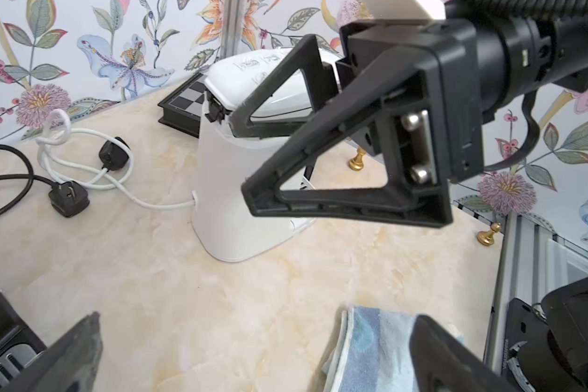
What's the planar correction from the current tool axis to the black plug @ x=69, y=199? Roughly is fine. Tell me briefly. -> The gripper should go 26 centimetres left and 16 centimetres down.
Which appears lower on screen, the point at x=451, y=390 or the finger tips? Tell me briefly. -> The point at x=451, y=390 is lower in the image.
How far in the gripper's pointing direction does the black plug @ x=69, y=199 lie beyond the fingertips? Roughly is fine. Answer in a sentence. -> Only counting the approach direction, the black plug @ x=69, y=199 is forward of the fingertip plane by 30 centimetres.
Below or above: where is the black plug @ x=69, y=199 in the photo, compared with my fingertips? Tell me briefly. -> The black plug @ x=69, y=199 appears above the fingertips in the photo.
